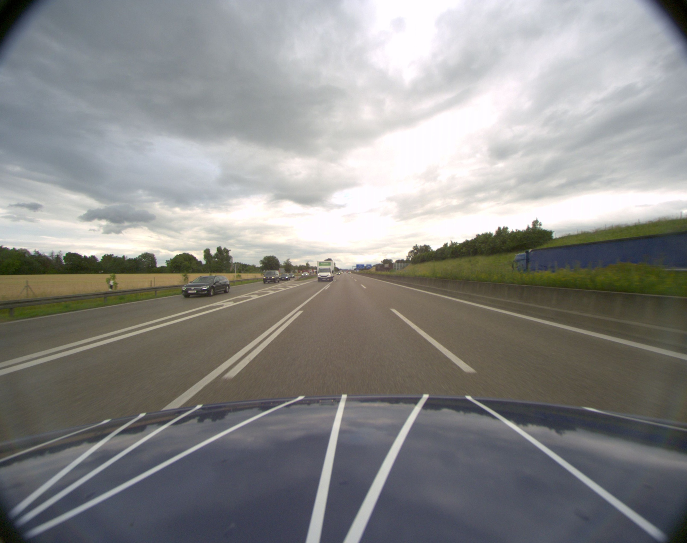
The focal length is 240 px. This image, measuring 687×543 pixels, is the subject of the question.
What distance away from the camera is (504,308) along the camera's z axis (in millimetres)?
9131

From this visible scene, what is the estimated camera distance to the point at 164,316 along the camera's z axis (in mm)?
9844

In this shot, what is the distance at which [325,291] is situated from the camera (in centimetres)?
1983

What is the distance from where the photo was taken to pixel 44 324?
873 centimetres

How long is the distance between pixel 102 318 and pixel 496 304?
51.9 ft

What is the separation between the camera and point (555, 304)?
7029mm

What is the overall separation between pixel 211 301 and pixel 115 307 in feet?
14.5

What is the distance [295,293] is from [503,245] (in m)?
62.4

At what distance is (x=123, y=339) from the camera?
6418 mm

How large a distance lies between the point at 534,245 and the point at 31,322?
2772 inches

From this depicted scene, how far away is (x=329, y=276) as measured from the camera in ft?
121

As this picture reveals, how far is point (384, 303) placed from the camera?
12.0 metres

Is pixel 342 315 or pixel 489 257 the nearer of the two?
pixel 342 315

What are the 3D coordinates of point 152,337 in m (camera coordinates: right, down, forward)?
(-5.18, 1.71, 6.50)

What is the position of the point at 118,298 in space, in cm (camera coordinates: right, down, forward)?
(-1449, 156, 1544)

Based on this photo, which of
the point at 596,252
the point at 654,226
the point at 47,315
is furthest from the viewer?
the point at 654,226

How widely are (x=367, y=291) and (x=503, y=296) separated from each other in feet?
34.6

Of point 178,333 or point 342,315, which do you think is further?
point 342,315

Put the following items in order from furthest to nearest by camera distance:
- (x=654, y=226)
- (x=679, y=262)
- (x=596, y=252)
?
(x=654, y=226), (x=596, y=252), (x=679, y=262)

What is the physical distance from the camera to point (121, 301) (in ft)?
50.9

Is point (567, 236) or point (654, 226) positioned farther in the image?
point (567, 236)

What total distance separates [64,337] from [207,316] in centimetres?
373

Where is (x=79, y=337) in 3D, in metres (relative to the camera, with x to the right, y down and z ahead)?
(-7.44, 1.76, 6.76)
